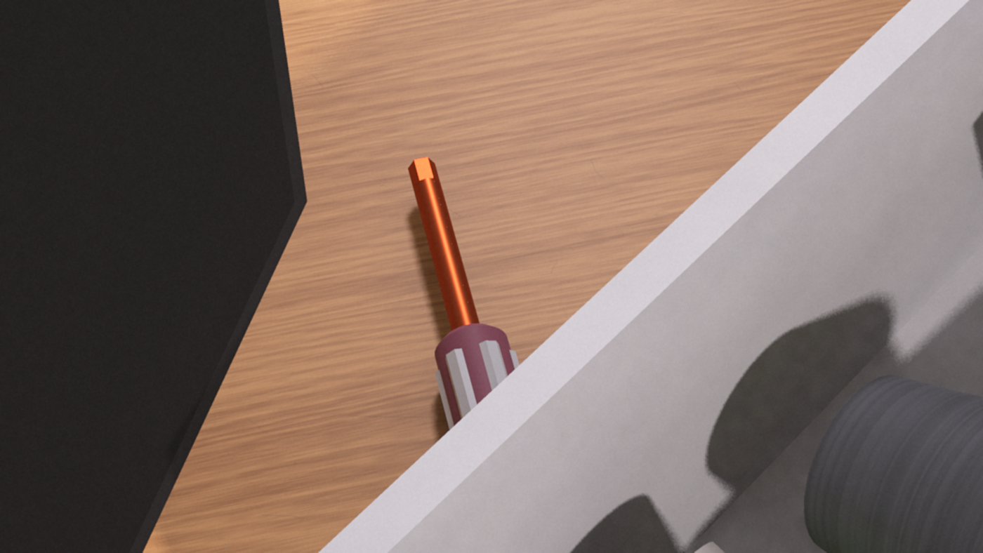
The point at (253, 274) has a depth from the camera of 0.604 m.
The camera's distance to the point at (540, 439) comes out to 0.515 m.
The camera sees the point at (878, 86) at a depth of 0.558 m.
